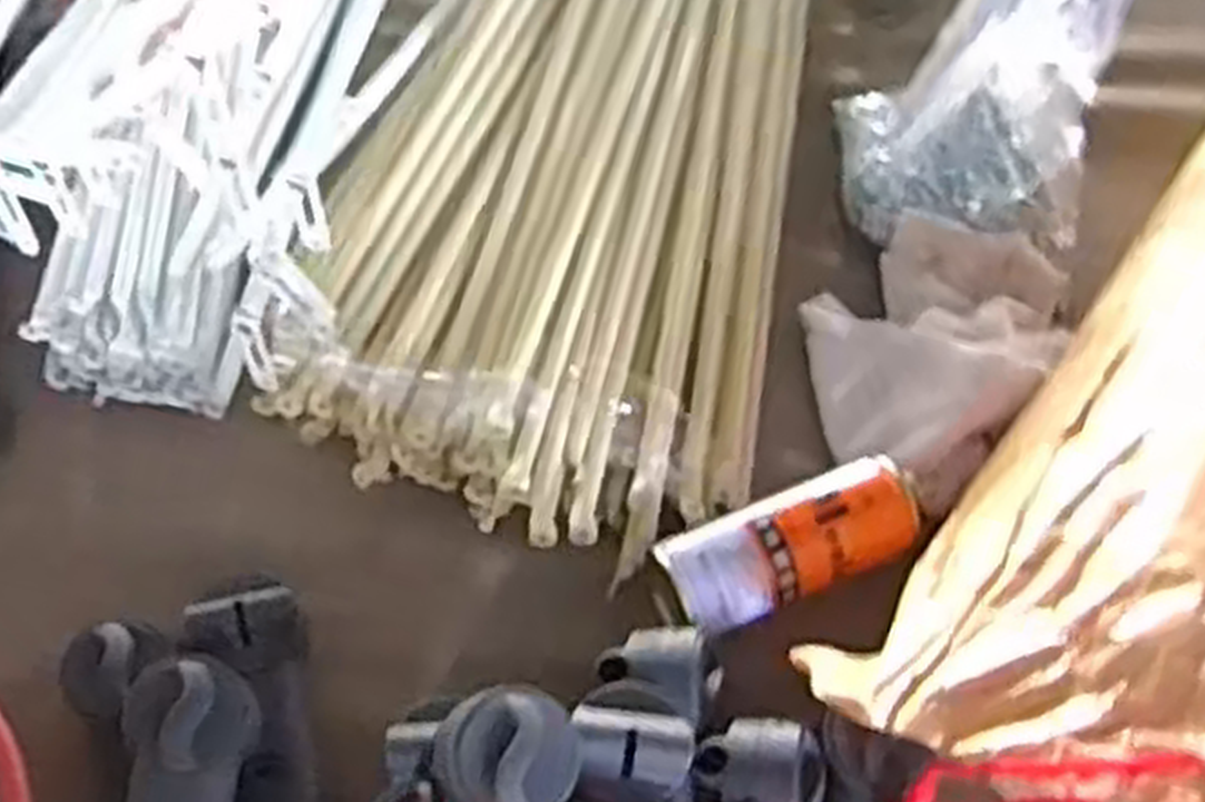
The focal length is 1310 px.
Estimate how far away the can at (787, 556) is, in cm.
80.4
